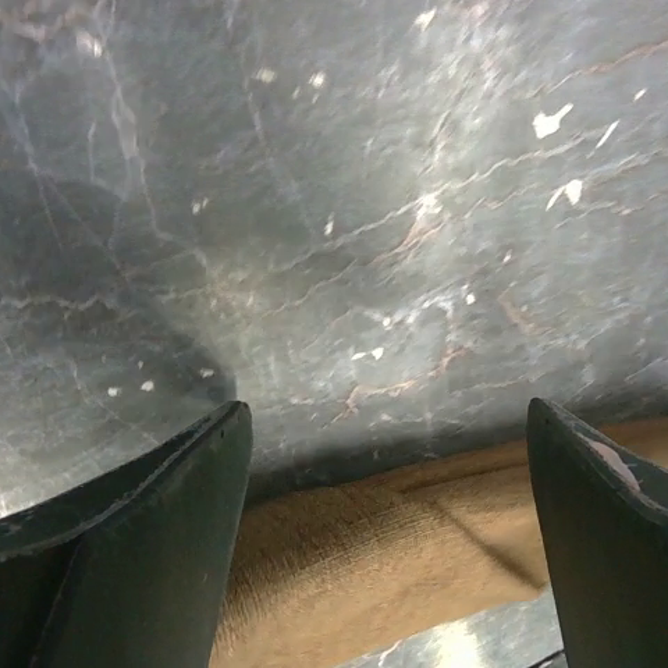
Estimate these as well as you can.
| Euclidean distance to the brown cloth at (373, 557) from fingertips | 0.06m |
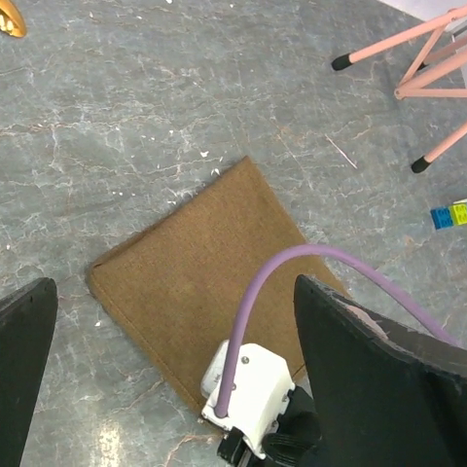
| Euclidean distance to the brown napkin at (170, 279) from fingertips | 0.28m |
